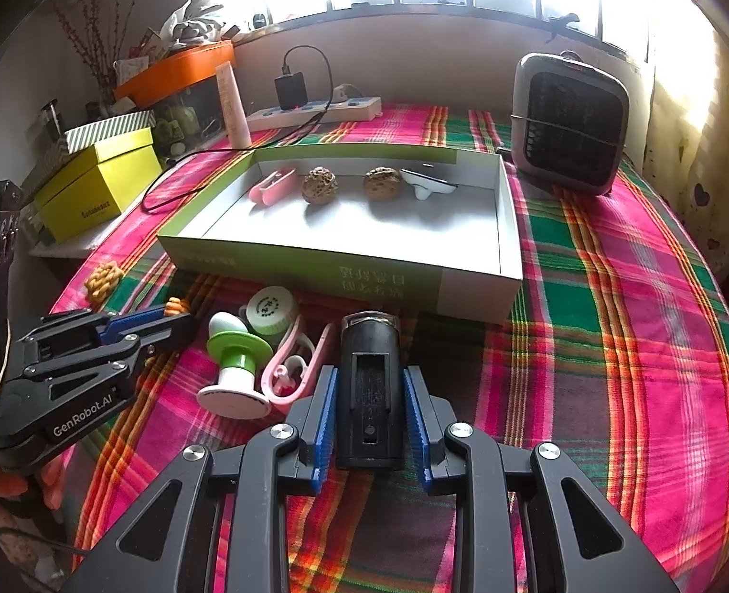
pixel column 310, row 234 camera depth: 210 millimetres
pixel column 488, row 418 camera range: 115 millimetres
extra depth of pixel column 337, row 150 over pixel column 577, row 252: 71 millimetres
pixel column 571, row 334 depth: 134 millimetres
